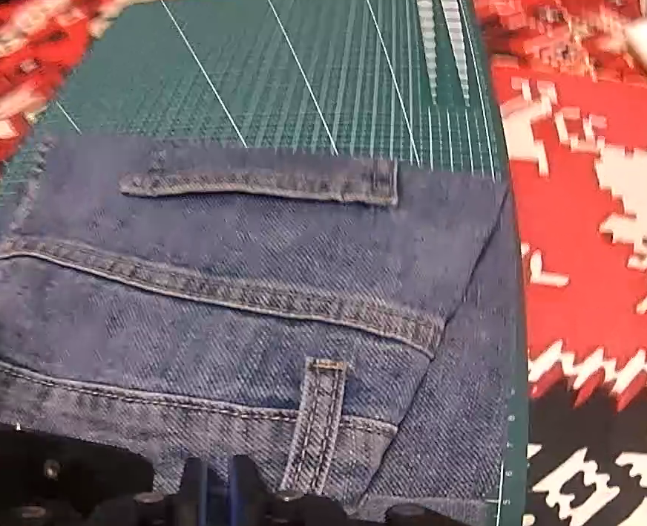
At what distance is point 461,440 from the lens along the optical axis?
6.39 inches

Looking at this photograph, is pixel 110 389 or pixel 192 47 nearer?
pixel 110 389

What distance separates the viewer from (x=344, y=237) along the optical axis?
205mm

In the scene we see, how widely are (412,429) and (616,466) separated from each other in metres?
0.083

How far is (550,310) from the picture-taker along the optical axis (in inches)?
8.35

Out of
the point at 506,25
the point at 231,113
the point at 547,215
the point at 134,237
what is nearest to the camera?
the point at 134,237

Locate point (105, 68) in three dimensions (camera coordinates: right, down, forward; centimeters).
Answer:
(-15.6, -15.1, 37.5)

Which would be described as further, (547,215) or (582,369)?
(547,215)

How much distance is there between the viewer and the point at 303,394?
0.166 metres

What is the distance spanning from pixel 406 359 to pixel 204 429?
69mm

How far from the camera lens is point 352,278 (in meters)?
0.194

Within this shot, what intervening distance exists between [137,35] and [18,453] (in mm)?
382

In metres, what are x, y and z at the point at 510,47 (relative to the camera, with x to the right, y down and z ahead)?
(0.129, -0.145, 0.337)

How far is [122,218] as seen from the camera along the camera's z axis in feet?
0.745

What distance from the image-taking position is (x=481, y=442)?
0.530ft

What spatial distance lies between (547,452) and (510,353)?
1.50 inches

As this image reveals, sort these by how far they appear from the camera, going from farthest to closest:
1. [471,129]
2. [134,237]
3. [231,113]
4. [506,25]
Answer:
[506,25] → [231,113] → [471,129] → [134,237]

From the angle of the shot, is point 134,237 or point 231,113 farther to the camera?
point 231,113

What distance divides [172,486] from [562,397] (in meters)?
0.143

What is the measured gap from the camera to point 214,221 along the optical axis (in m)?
0.219

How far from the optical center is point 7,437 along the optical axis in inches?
4.15

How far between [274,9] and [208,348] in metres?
0.312

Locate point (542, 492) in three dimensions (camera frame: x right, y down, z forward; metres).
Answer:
(0.079, 0.075, 0.168)
